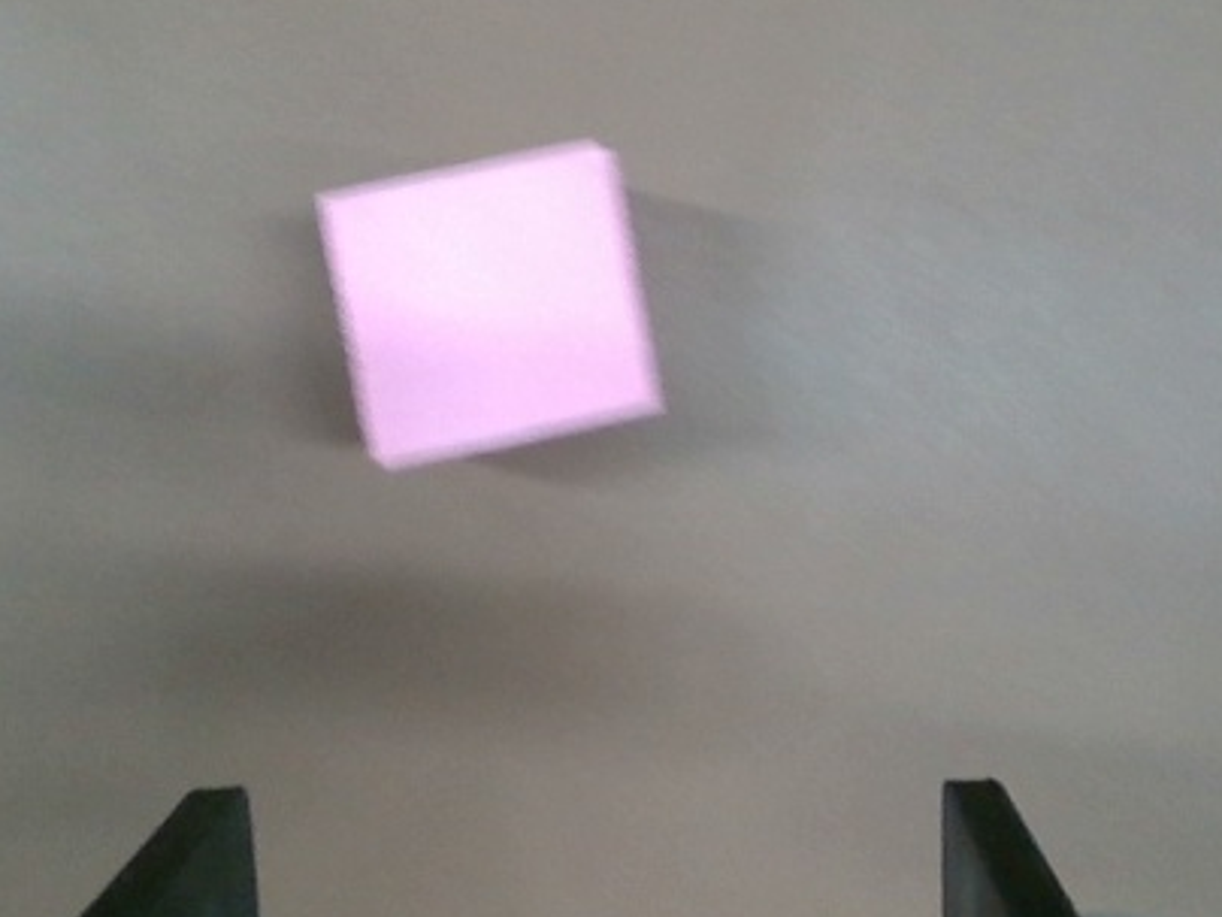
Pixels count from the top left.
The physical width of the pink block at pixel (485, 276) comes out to 6.4 centimeters.
